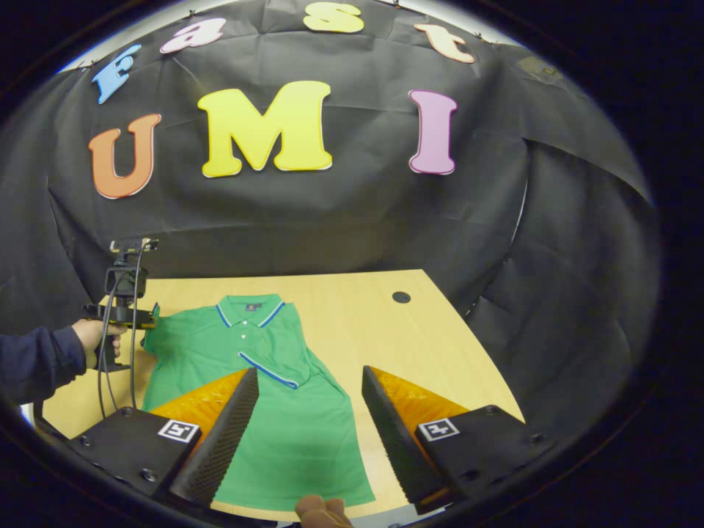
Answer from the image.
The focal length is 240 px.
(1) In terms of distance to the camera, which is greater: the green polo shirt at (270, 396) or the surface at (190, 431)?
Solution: green polo shirt at (270, 396)
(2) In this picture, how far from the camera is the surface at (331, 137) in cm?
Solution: 53.2
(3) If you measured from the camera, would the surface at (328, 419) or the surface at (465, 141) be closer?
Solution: surface at (328, 419)
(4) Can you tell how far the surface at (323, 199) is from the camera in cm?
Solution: 62.1
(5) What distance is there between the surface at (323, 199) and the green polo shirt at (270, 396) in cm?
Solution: 55.3
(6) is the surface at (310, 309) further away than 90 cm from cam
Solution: No.
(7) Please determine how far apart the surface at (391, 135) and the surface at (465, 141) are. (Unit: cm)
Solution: 25.1
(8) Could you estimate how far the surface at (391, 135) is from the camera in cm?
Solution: 55.0
